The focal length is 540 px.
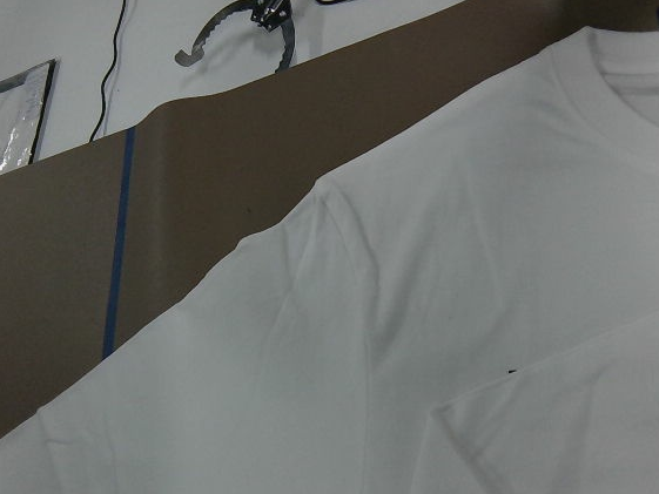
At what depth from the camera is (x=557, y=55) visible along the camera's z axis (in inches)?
13.10

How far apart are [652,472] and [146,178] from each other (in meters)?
0.388

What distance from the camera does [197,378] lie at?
0.354m

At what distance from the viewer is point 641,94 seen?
305 millimetres

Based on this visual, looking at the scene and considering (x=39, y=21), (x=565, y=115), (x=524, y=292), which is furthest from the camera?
(x=39, y=21)

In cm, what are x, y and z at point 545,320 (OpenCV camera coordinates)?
(11.1, 3.8, 28.2)

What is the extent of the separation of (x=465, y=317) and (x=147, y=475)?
0.223m

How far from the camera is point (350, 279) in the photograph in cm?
33.6

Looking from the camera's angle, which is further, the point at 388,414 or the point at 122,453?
the point at 122,453

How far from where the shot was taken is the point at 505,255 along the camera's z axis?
0.993ft

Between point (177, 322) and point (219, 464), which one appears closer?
point (219, 464)

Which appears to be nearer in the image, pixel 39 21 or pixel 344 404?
pixel 344 404

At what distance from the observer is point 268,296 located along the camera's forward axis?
35.6 cm

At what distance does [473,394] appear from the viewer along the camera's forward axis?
0.283m

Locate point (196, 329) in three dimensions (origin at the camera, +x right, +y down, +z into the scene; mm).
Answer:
(-91, 56, 369)

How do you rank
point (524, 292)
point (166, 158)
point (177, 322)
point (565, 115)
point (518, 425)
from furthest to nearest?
1. point (166, 158)
2. point (177, 322)
3. point (565, 115)
4. point (524, 292)
5. point (518, 425)

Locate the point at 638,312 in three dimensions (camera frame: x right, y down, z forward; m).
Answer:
(0.150, 0.032, 0.266)

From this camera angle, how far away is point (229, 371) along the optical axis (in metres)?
0.346

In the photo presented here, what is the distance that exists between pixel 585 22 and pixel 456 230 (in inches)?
5.95

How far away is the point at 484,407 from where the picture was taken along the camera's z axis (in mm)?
278

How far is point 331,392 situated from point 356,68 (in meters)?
0.230

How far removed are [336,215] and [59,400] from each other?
0.247 m

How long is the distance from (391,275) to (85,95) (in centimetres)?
57.3
